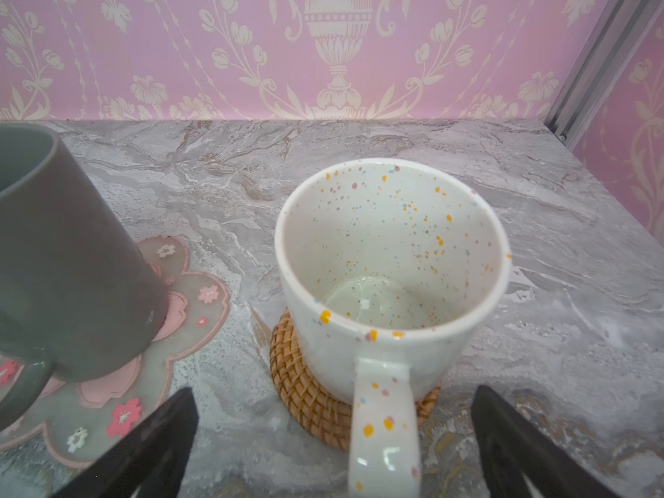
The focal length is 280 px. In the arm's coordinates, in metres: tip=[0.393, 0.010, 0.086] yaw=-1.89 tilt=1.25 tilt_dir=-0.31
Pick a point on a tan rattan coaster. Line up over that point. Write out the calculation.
Tan rattan coaster: at (322, 413)
Going straight down, the gripper lands at: (331, 452)
Offset right in the image ≈ -0.004 m
Offset up in the image ≈ 0.016 m
Image right, in the arm's axes = (cos(yaw), sin(yaw)) = (cos(-1.89), sin(-1.89)) = (-0.314, -0.949)
Image up, in the arm's axes = (-sin(yaw), cos(yaw)) = (0.949, -0.314)
Move = offset right × image right + offset up × image up = -0.004 × (-0.314, -0.949) + 0.016 × (0.949, -0.314) = (0.016, -0.001) m
Goal = tip + move = (0.393, 0.010) + (0.016, -0.001) = (0.409, 0.009) m
Length of the move = √(0.016² + (-0.001)²) = 0.016 m
Lined up to begin with (within 0.02 m)? 0.016 < 0.02, so yes
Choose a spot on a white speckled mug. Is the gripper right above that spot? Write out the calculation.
White speckled mug: at (391, 244)
Going straight down, the gripper lands at: (331, 452)
Offset right in the image ≈ 0.038 m
Offset up in the image ≈ 0.091 m
Image right, in the arm's axes = (cos(yaw), sin(yaw)) = (cos(-1.89), sin(-1.89)) = (-0.314, -0.949)
Image up, in the arm's axes = (-sin(yaw), cos(yaw)) = (0.949, -0.314)
Move = offset right × image right + offset up × image up = 0.038 × (-0.314, -0.949) + 0.091 × (0.949, -0.314) = (0.074, -0.065) m
Goal = tip + move = (0.393, 0.010) + (0.074, -0.065) = (0.467, -0.055) m
Length of the move = √(0.074² + (-0.065)²) = 0.098 m
Lined up (within 0.02 m)? 0.098 ≥ 0.02, so no
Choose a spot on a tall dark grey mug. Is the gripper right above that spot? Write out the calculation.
Tall dark grey mug: at (45, 286)
Going straight down, the gripper lands at: (331, 452)
Offset right in the image ≈ -0.123 m
Offset up in the image ≈ 0.044 m
Image right, in the arm's axes = (cos(yaw), sin(yaw)) = (cos(-1.89), sin(-1.89)) = (-0.314, -0.949)
Image up, in the arm's axes = (-sin(yaw), cos(yaw)) = (0.949, -0.314)
Move = offset right × image right + offset up × image up = -0.123 × (-0.314, -0.949) + 0.044 × (0.949, -0.314) = (0.080, 0.103) m
Goal = tip + move = (0.393, 0.010) + (0.080, 0.103) = (0.473, 0.113) m
Length of the move = √(0.080² + 0.103²) = 0.130 m
Lined up (within 0.02 m)? 0.130 ≥ 0.02, so no
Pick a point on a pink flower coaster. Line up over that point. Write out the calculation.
Pink flower coaster: at (84, 416)
Going straight down, the gripper lands at: (331, 452)
Offset right in the image ≈ -0.139 m
Offset up in the image ≈ 0.017 m
Image right, in the arm's axes = (cos(yaw), sin(yaw)) = (cos(-1.89), sin(-1.89)) = (-0.314, -0.949)
Image up, in the arm's axes = (-sin(yaw), cos(yaw)) = (0.949, -0.314)
Move = offset right × image right + offset up × image up = -0.139 × (-0.314, -0.949) + 0.017 × (0.949, -0.314) = (0.060, 0.127) m
Goal = tip + move = (0.393, 0.010) + (0.060, 0.127) = (0.453, 0.137) m
Length of the move = √(0.060² + 0.127²) = 0.140 m
Lined up to begin with (within 0.02 m)? 0.140 ≥ 0.02, so no
